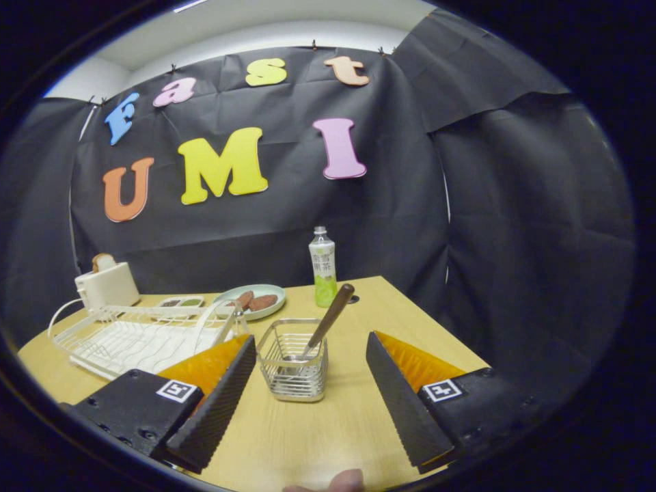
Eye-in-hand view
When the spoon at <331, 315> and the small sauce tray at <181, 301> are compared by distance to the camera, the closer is the spoon.
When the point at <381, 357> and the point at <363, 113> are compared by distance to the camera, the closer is the point at <381, 357>.
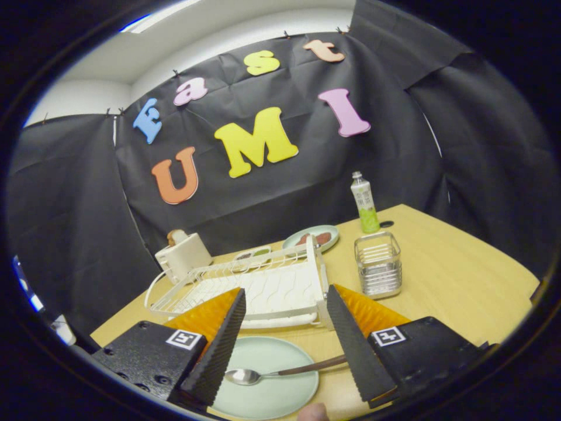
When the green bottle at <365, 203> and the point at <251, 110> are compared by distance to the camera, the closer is the green bottle at <365, 203>.
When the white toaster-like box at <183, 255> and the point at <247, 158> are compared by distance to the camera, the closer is the white toaster-like box at <183, 255>.
